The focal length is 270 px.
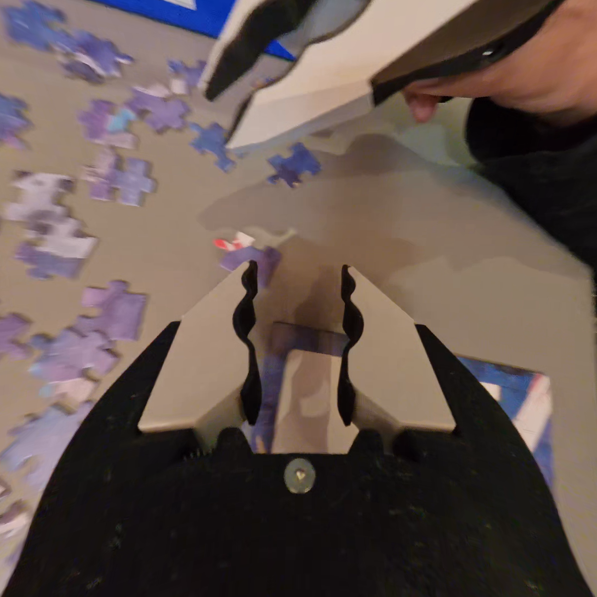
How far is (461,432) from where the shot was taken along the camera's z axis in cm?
6.1

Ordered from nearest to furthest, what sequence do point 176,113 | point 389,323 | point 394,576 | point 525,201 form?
point 394,576
point 389,323
point 176,113
point 525,201

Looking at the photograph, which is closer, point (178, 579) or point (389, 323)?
point (178, 579)

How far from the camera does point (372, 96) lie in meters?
0.094

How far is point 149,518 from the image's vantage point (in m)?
0.046

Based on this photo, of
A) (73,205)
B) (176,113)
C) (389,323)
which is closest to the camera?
(389,323)

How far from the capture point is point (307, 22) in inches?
4.48

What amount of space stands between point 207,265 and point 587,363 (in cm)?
30.5

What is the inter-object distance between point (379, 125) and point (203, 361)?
231 millimetres

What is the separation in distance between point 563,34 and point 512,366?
19.1 centimetres

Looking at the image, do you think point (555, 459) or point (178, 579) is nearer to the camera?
point (178, 579)

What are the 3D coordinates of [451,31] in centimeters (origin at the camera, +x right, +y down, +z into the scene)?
(4.7, -8.3, 7.9)

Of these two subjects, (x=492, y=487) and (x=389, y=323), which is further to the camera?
(x=389, y=323)

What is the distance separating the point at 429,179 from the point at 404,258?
0.248 ft

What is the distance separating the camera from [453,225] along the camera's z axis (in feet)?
0.691

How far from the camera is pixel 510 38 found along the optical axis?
0.256 feet

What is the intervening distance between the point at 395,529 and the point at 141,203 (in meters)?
0.194

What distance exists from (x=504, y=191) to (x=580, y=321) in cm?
12.7

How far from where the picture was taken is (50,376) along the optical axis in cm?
14.4

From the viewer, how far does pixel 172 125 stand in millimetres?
180

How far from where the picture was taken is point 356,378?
0.074m

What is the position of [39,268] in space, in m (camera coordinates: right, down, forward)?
(-0.143, -0.018, 0.151)

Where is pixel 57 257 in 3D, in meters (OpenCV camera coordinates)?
(-0.136, -0.024, 0.153)
